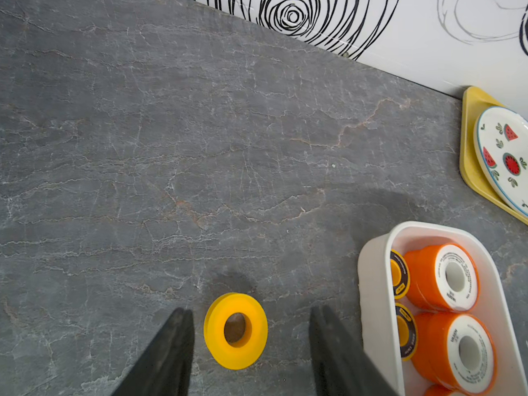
How far apart, point to point, are the orange spool located at (455, 360) and the yellow spool located at (235, 355)? (in cm) Round it. Just the number.
23
the yellow spool located at (235, 355), width
(in cm) Round it. Just the number.
6
Which one is farther, camera-wise: the orange spool located at (455, 360) or the yellow spool located at (235, 355)?
orange spool
